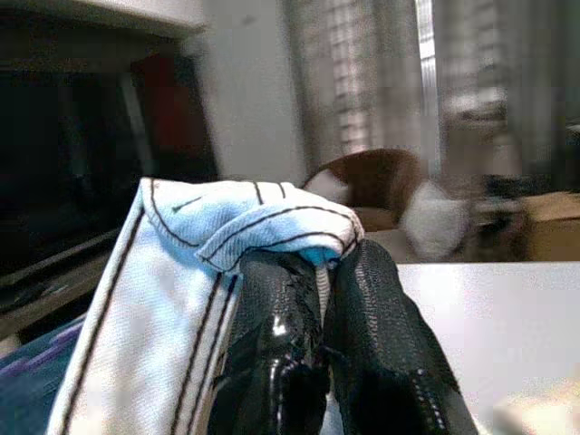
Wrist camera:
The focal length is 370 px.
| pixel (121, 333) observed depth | 10 cm. |
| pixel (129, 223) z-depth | 11 cm. |
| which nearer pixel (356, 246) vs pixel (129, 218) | Pixel (356, 246). |
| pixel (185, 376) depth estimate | 10 cm. |
